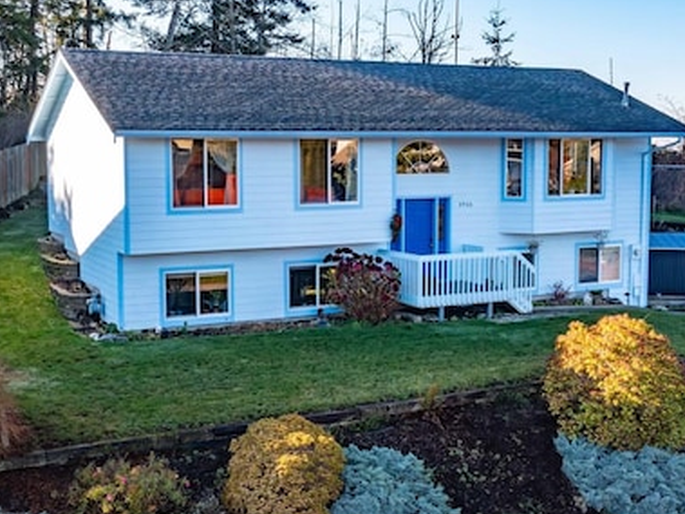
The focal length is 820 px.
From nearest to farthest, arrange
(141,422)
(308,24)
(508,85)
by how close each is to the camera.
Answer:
(141,422) → (508,85) → (308,24)

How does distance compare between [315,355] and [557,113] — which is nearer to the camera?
[315,355]

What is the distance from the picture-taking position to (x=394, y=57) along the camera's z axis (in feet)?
130

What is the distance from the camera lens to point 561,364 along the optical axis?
10.3m

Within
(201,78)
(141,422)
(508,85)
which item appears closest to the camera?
(141,422)

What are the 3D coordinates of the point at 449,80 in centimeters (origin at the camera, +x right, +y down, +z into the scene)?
(258, -426, 1972)

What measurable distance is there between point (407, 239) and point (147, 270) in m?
5.43

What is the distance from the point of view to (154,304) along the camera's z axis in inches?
577

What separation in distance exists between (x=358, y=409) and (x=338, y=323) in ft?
19.0

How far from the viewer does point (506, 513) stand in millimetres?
8416

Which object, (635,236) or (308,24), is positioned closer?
(635,236)

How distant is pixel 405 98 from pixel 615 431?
10165 millimetres

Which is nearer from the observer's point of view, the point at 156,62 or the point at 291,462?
the point at 291,462

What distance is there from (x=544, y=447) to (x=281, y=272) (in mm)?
7312

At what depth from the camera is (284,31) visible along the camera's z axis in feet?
117

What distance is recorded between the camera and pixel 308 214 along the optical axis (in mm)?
15473

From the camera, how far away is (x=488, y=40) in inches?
1583

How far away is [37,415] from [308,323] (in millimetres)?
7001

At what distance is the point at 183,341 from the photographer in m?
13.7

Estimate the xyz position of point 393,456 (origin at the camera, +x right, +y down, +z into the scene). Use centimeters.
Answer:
(54, 213, 871)

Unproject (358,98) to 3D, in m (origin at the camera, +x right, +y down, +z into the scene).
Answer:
(0.34, -3.32, 17.17)

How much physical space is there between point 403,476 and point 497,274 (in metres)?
8.53

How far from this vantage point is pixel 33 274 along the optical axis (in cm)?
1659
